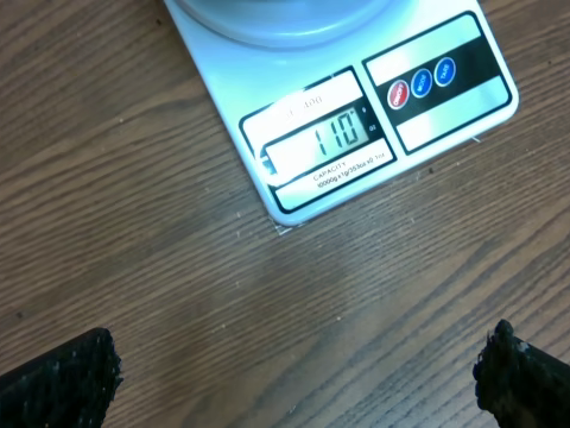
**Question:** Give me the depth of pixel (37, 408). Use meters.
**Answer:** 0.072 m

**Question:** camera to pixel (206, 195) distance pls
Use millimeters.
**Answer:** 220 mm

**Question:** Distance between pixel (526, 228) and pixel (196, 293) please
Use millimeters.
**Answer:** 190 mm

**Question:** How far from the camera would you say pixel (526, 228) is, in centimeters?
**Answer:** 21.2 cm

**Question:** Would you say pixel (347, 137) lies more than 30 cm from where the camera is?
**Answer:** no

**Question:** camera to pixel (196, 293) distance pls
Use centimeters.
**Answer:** 21.6 cm

